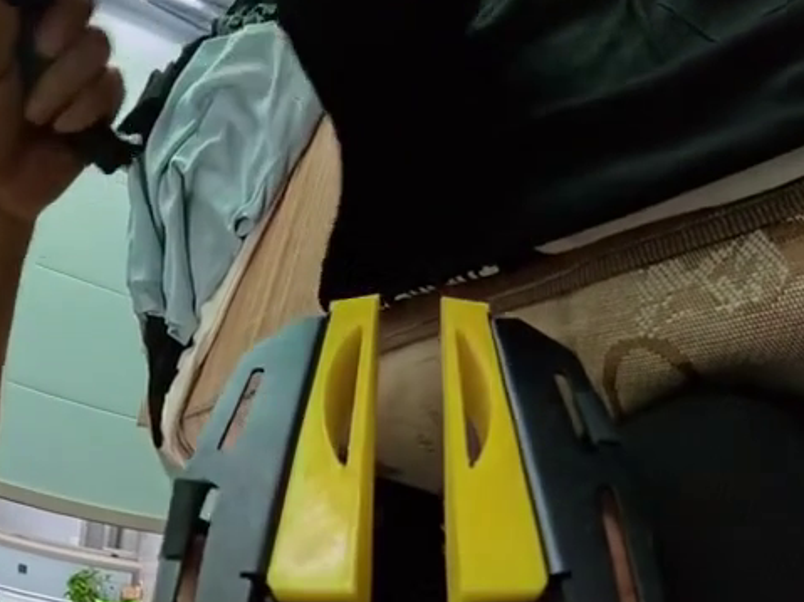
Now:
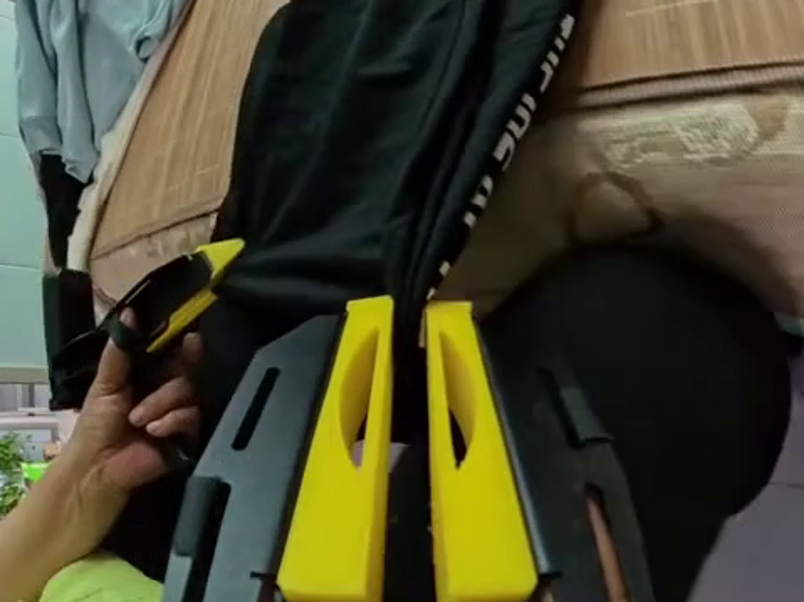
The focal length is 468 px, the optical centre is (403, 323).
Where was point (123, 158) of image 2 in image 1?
[219, 326]
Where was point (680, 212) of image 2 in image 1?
[723, 364]
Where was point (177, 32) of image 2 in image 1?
[271, 215]
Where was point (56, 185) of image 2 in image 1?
[158, 344]
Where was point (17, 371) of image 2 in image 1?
[109, 513]
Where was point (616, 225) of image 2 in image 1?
[653, 388]
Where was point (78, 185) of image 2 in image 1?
[178, 347]
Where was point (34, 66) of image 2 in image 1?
[144, 234]
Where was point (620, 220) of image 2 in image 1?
[656, 383]
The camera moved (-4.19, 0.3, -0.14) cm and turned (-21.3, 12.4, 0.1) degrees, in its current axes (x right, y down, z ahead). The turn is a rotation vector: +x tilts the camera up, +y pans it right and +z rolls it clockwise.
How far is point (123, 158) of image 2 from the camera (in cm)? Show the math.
Same point in image 1: (219, 326)
Lens distortion: too large to triangulate
Estimated depth: about 95.2 cm
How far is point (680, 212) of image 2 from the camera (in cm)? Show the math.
Same point in image 1: (723, 364)
Lens distortion: too large to triangulate
Estimated depth: about 23.2 cm
